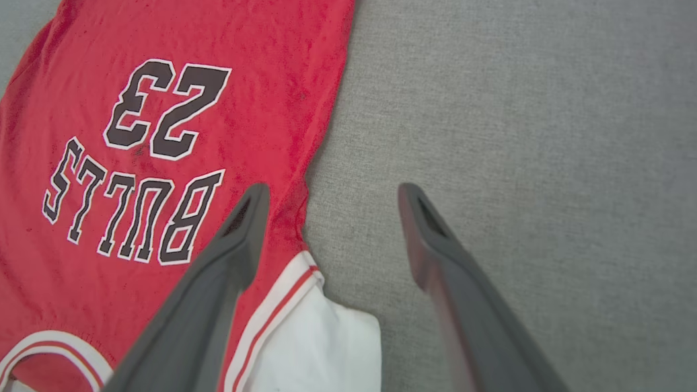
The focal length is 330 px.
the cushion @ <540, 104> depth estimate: 20.7 centimeters
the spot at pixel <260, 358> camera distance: 18.7 centimeters
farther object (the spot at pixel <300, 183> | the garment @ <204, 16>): the garment @ <204, 16>
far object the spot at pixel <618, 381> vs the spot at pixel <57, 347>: the spot at pixel <57, 347>
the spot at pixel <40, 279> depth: 23.5 centimeters
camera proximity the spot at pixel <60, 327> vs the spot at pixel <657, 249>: the spot at pixel <657, 249>
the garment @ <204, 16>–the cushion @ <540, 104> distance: 27.5 centimeters
